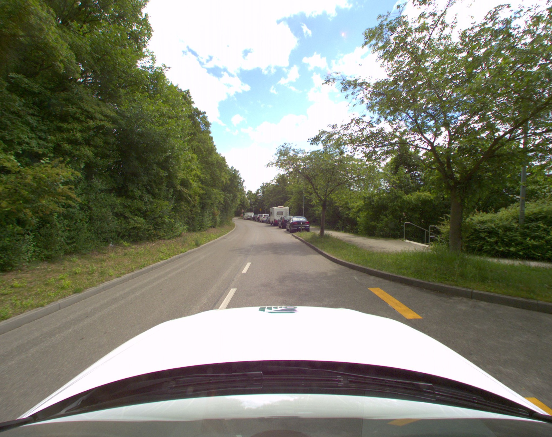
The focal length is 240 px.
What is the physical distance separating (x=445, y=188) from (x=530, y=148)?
271 cm

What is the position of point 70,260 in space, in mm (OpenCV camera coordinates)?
(-5729, 1156, 6563)

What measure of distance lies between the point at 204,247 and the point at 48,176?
306 inches

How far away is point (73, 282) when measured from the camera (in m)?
4.97

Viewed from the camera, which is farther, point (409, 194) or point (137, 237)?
point (409, 194)

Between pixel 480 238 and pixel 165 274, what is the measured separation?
1054cm

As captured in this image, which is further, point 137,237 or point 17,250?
point 137,237

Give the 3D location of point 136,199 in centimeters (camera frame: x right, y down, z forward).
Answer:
(-588, -78, 994)

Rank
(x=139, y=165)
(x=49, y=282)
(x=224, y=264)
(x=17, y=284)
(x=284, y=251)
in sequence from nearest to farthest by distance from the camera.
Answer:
(x=17, y=284), (x=49, y=282), (x=224, y=264), (x=139, y=165), (x=284, y=251)

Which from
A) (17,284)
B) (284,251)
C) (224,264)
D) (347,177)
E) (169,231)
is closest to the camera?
(17,284)

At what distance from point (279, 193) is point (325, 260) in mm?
53199

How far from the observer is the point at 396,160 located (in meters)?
16.1

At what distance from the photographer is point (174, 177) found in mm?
12016

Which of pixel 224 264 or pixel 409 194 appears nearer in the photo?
pixel 224 264

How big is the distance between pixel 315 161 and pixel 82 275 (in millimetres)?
10250

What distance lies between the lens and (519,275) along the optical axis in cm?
466

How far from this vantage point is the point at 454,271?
5139 mm

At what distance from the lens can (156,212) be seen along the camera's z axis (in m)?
10.7

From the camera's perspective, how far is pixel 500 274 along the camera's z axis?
465 centimetres

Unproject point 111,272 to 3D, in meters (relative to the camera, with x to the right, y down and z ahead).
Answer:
(-4.18, 1.35, 6.01)

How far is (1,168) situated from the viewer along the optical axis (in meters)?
4.85

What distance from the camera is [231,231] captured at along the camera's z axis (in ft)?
79.8

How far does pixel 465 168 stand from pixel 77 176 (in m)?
9.88
